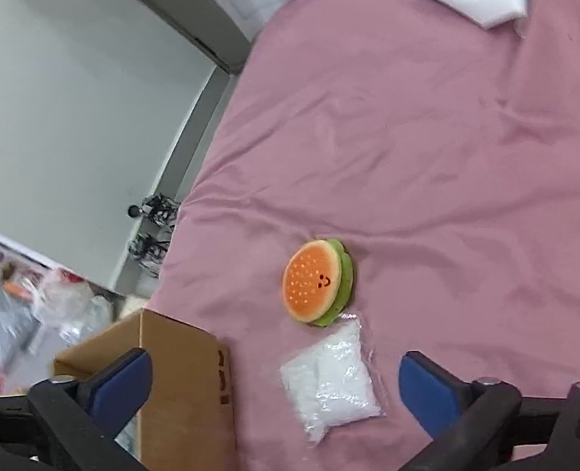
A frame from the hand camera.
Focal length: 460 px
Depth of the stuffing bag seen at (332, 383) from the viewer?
286 mm

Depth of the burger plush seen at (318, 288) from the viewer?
322 mm

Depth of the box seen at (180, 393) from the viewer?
319 mm

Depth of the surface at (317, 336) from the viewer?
335 mm

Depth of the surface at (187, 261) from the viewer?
487 mm

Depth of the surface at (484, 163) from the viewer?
301 mm

